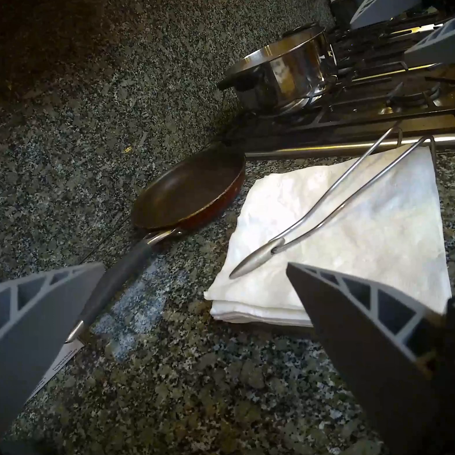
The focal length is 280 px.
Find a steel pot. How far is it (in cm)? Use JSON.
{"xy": [290, 70], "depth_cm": 44.6}
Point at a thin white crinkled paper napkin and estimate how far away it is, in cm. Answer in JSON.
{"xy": [386, 238], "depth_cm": 18.5}
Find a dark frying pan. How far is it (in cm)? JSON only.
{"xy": [200, 186], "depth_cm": 48.7}
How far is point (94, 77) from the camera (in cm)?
50.6
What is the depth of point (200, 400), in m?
0.21
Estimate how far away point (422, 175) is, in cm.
20.6
